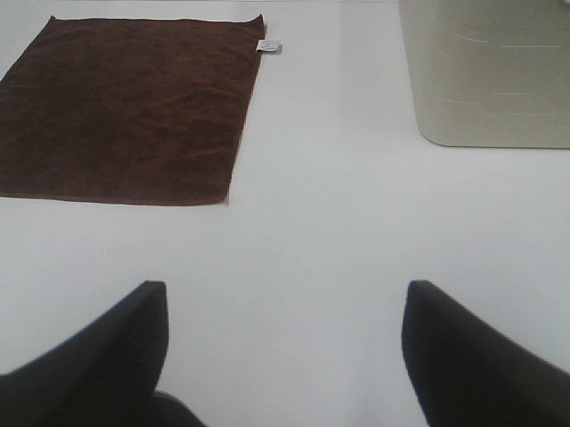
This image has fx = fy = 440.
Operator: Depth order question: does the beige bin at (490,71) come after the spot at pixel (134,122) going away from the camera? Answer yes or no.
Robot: no
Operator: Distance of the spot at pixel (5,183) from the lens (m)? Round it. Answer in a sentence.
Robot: The spot at pixel (5,183) appears at a camera distance of 0.46 m.
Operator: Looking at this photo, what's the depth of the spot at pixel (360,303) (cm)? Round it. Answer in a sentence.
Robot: The estimated depth of the spot at pixel (360,303) from the camera is 36 cm.
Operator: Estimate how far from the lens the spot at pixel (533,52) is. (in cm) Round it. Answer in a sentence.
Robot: From the lens, the spot at pixel (533,52) is about 36 cm away.
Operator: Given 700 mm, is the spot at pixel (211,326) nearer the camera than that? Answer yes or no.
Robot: yes
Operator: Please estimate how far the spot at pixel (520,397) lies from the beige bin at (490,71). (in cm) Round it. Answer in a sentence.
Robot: The Euclidean distance from the spot at pixel (520,397) to the beige bin at (490,71) measures 37 cm.
